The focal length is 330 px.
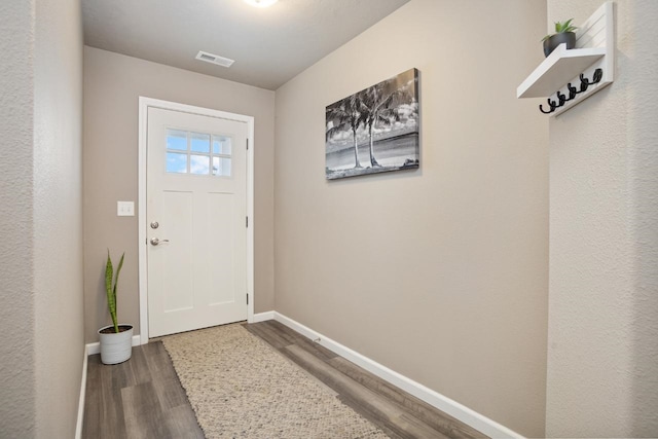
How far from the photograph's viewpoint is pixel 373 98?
228cm

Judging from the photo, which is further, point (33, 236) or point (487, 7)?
point (487, 7)

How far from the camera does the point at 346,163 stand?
8.26 ft

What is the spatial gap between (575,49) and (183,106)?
302cm

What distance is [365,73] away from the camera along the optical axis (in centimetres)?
242

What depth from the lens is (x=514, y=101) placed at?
154 cm

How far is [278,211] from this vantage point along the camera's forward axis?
11.6 ft

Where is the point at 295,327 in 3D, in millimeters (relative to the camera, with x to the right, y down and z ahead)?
(-324, 1048, 3195)

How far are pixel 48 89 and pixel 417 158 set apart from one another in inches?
66.7

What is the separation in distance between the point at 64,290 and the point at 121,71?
2311mm

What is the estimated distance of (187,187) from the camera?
10.1 feet

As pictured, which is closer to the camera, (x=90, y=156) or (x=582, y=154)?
(x=582, y=154)

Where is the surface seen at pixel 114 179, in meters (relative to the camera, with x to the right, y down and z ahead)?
(-1.80, -0.34, 2.77)

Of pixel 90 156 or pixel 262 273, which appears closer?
pixel 90 156

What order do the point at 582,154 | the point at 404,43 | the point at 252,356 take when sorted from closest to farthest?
the point at 582,154 < the point at 404,43 < the point at 252,356

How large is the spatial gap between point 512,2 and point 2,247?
2.04 m

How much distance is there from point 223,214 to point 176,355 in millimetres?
1330

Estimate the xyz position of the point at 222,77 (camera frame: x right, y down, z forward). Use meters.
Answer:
(-1.05, -1.41, 3.26)

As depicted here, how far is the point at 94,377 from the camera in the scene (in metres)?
2.24

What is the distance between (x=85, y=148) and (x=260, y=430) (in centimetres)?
249

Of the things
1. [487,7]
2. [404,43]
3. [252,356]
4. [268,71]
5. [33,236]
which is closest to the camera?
[33,236]

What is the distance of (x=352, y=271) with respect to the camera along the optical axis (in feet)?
8.30

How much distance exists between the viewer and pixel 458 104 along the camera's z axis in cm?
179
